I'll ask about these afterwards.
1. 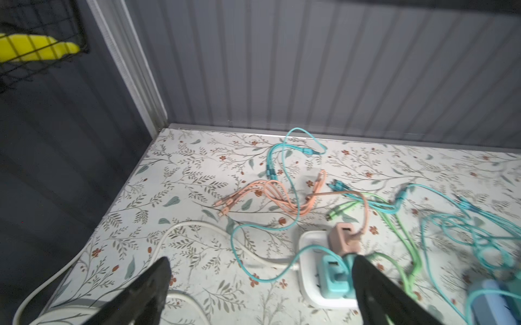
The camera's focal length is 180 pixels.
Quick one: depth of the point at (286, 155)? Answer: 18.1 inches
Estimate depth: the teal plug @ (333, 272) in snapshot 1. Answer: 8.9 inches
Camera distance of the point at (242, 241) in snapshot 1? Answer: 12.7 inches
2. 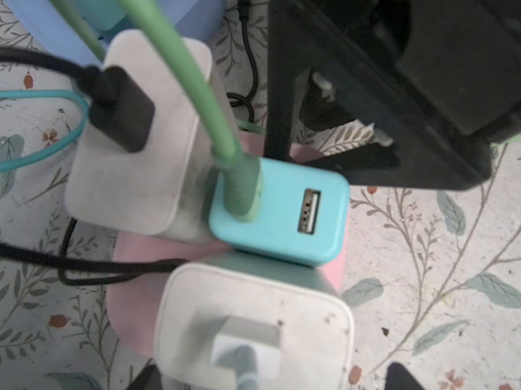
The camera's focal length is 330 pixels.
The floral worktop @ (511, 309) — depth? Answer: 6.1 inches
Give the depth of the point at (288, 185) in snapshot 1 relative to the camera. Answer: 15.9 inches
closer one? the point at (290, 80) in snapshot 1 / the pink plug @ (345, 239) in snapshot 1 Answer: the pink plug @ (345, 239) in snapshot 1
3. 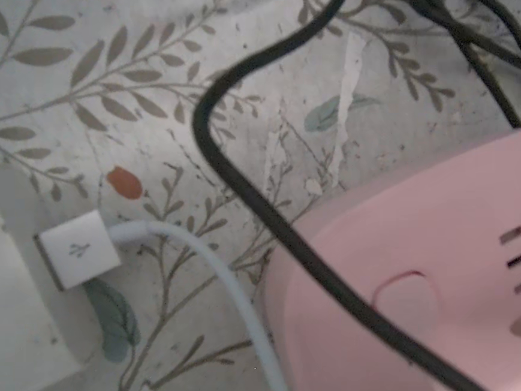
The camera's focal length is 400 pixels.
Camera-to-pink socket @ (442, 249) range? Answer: 3.6 inches
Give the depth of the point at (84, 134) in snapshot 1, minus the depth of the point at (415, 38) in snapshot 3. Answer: 8.6 inches
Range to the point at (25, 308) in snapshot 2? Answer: 6.8 inches
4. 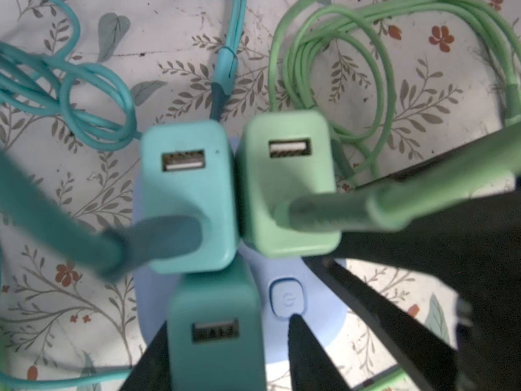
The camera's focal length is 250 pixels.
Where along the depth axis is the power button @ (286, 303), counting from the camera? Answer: 4.5 inches
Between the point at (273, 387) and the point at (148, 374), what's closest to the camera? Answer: the point at (148, 374)
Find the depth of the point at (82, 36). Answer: 5.5 inches
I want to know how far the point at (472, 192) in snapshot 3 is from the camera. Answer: 3.6 inches
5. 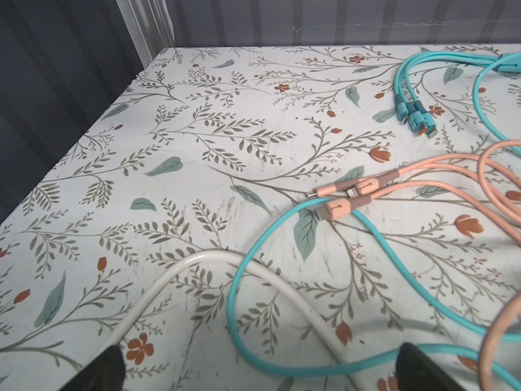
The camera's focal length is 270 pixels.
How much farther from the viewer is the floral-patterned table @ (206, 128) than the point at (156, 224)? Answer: 2.5 inches
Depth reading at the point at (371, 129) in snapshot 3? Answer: 4.8 inches
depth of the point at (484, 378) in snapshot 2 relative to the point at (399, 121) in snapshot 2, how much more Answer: 2.8 inches
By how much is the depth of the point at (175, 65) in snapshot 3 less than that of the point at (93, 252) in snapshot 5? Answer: 3.0 inches
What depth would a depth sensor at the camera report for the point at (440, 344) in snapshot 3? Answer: 3.6 inches
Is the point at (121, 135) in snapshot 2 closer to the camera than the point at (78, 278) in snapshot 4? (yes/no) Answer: yes
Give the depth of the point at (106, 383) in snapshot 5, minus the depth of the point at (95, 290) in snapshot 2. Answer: -3.5 inches
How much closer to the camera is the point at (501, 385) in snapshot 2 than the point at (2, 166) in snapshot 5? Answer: 4.1 inches
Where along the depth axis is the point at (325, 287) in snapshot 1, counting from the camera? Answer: 8.9 inches
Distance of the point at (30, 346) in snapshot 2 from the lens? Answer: 6.7 inches
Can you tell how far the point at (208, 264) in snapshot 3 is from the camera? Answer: 4.5 inches
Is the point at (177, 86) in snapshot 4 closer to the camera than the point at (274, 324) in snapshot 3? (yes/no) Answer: no
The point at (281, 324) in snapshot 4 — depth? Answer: 4.5 inches
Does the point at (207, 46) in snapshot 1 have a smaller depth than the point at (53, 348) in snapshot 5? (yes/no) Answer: no
